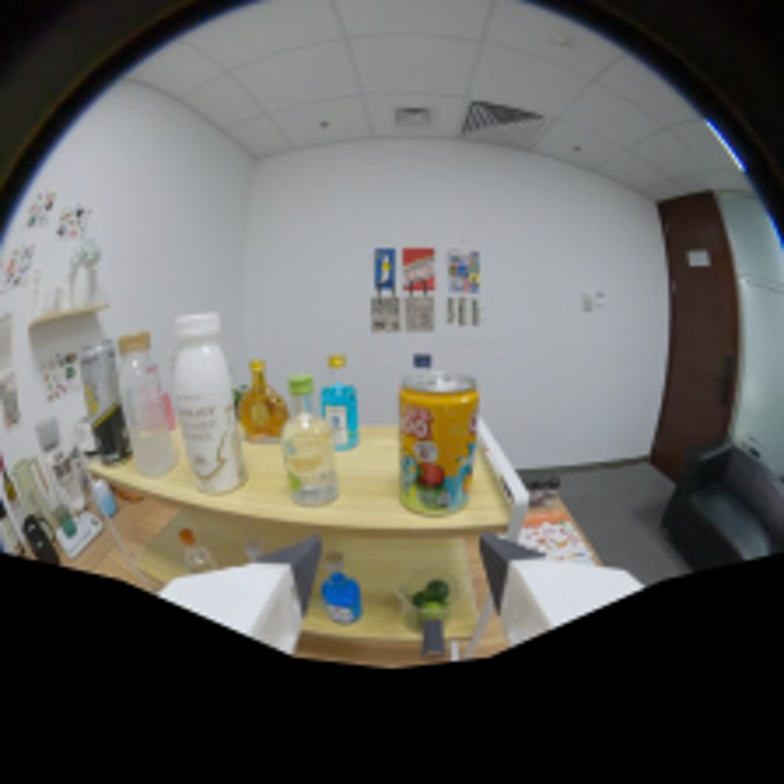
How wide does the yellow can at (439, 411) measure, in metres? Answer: approximately 0.049 m
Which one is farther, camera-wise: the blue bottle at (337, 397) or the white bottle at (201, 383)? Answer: the blue bottle
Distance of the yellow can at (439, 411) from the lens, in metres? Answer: approximately 0.186 m
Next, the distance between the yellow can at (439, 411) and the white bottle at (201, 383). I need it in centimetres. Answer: approximately 17.5 cm
